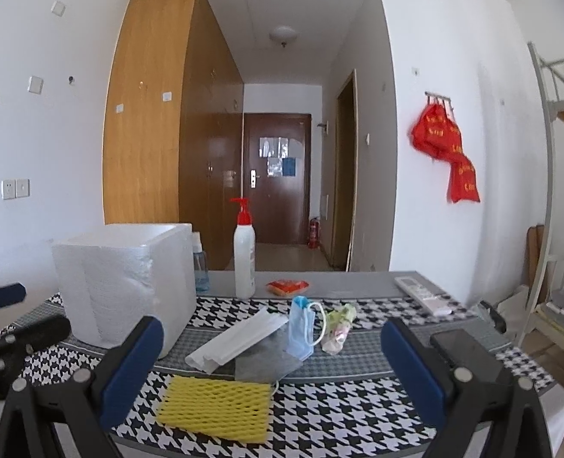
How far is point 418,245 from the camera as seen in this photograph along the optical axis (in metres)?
1.433

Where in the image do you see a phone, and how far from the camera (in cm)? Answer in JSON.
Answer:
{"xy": [464, 357], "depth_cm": 27.6}

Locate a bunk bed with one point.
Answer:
(553,196)

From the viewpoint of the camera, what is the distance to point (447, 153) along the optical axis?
4.093ft

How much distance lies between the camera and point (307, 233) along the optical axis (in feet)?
13.477

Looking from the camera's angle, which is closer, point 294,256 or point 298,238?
point 294,256

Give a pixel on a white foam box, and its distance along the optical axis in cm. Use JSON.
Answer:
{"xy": [125, 286], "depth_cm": 27.5}

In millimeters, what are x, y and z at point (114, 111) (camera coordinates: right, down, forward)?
(-1107, -812, 1375)

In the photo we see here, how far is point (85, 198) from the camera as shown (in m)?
1.288

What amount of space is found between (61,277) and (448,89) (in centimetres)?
195.6

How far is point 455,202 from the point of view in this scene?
1328mm

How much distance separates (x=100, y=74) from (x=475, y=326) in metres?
2.148

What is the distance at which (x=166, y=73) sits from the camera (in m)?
1.344

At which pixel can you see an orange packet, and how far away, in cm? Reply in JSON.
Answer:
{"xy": [287, 287], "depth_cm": 52.7}

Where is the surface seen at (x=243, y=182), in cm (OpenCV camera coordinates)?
(-58.0, -70.8, 396.1)

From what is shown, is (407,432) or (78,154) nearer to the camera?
(407,432)

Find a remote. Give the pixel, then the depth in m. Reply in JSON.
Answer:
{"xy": [423, 294], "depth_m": 0.481}

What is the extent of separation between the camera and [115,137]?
140.9 centimetres

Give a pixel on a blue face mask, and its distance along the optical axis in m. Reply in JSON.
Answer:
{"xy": [300, 329], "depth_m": 0.319}

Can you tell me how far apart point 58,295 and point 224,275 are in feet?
1.402

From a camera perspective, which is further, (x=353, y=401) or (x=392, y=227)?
(x=392, y=227)

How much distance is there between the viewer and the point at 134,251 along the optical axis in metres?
0.268

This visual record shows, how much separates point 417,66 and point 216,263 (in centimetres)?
234.7
